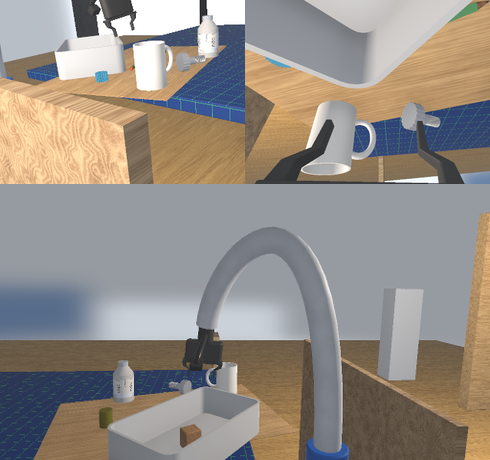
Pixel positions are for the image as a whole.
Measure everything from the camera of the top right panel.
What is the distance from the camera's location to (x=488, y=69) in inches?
8.42

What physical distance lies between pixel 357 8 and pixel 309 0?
0.140ft

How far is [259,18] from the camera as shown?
12.2cm

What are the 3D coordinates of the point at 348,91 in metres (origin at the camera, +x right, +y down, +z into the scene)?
(-0.026, -0.002, 0.273)

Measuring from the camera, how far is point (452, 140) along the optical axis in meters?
0.445

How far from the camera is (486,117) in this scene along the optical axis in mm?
334

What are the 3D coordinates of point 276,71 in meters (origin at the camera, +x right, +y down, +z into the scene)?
(-0.116, -0.030, 0.242)

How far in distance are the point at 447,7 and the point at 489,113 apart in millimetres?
343

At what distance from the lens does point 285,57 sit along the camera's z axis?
0.386ft

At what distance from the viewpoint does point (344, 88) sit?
26.7cm

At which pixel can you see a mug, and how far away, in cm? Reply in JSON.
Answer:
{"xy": [338, 139], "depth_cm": 25.7}

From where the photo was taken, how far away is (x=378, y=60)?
0.444 feet

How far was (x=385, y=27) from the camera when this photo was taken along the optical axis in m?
0.150

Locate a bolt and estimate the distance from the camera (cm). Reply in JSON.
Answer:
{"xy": [417, 114], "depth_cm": 26.1}
